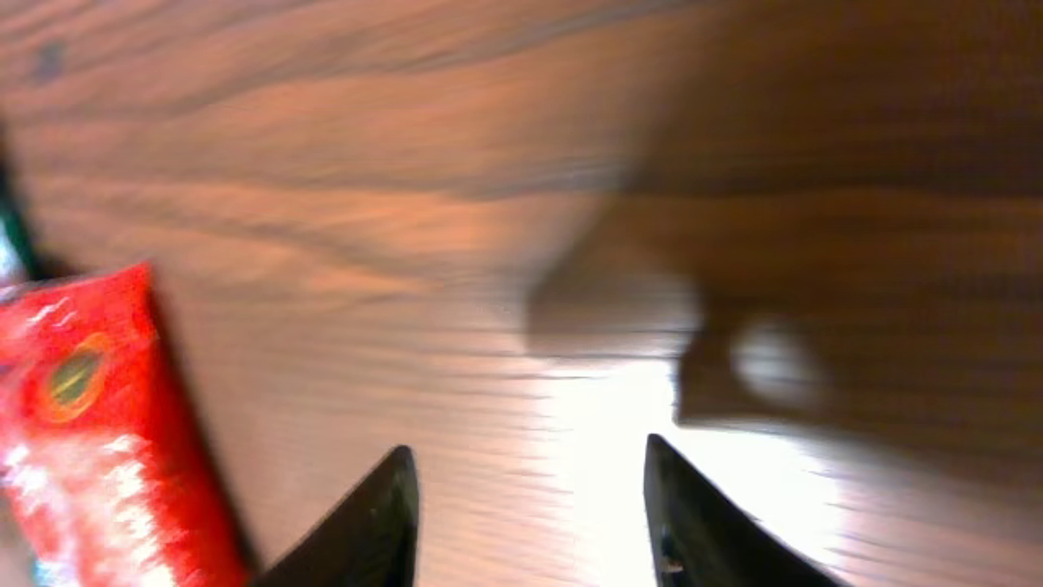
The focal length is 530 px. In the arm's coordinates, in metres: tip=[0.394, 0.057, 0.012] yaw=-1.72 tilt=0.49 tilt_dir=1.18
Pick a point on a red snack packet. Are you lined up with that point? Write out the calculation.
Red snack packet: at (121, 514)
Where the gripper would land: (567, 420)
Offset right in the image: about -0.158 m
Offset up in the image: about -0.071 m
Image right, in the arm's axes = (cos(yaw), sin(yaw)) = (cos(-1.72), sin(-1.72)) = (-0.149, -0.989)
Image up, in the arm's axes = (-sin(yaw), cos(yaw)) = (0.989, -0.149)
Move = offset right * image right + offset up * image up = -0.158 * (-0.149, -0.989) + (-0.071) * (0.989, -0.149) = (-0.047, 0.167) m
New position = tip + move = (0.394, 0.057) + (-0.047, 0.167) = (0.347, 0.224) m
Distance to move = sqrt((-0.047)^2 + 0.167^2) = 0.173 m
Lined up (within 0.02 m)? 0.173 >= 0.02, so no
